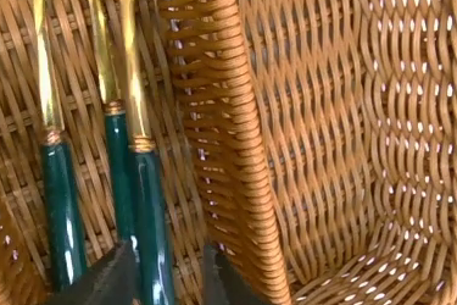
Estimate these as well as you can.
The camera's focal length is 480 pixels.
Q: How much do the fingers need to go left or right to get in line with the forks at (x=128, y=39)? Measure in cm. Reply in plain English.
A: Measured left/right from the fingertips, the forks at (x=128, y=39) sits 1.5 cm left.
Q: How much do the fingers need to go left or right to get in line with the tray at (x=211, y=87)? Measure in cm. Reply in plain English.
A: Measured left/right from the fingertips, the tray at (x=211, y=87) sits 1.4 cm right.
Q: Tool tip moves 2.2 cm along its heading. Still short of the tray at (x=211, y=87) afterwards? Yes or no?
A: yes
